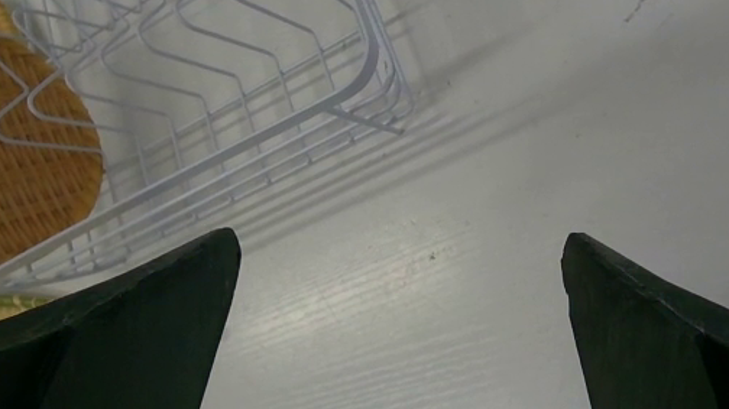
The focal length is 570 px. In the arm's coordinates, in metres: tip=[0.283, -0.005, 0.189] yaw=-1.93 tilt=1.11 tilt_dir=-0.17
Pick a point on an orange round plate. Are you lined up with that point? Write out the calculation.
Orange round plate: pixel (3, 151)
Where the gripper would land if lowered vertically: (529, 269)
Gap right in the image ≈ -0.294 m
Gap up in the image ≈ 0.070 m
Image right, in the arm's axes = (cos(yaw), sin(yaw)) = (cos(-1.93), sin(-1.93)) = (-0.352, -0.936)
Image up, in the arm's axes = (-sin(yaw), cos(yaw)) = (0.936, -0.352)
Move = gap right × image right + gap up × image up = -0.294 × (-0.352, -0.936) + 0.070 × (0.936, -0.352) = (0.169, 0.251) m
New position = tip + move = (0.283, -0.005) + (0.169, 0.251) = (0.452, 0.246) m
Distance to move = √(0.169² + 0.251²) = 0.303 m
Lined up (within 0.02 m)? 0.303 ≥ 0.02, so no
